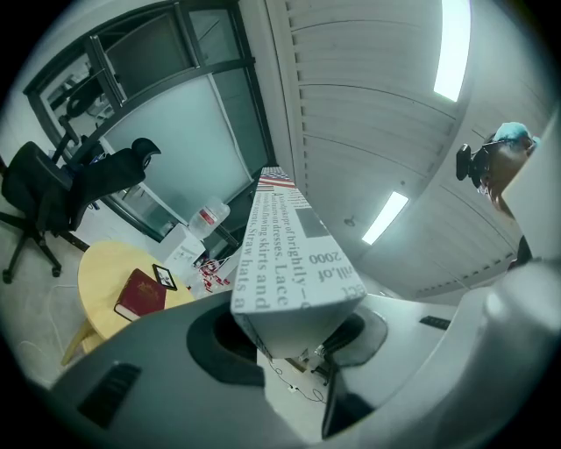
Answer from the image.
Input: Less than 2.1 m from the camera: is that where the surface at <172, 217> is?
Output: yep
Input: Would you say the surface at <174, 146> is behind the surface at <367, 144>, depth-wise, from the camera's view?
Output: nope
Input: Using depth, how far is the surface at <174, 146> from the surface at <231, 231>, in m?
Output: 1.88 m
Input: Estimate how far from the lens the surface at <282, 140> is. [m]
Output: 1.81 m
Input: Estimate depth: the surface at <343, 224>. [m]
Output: 2.76 m
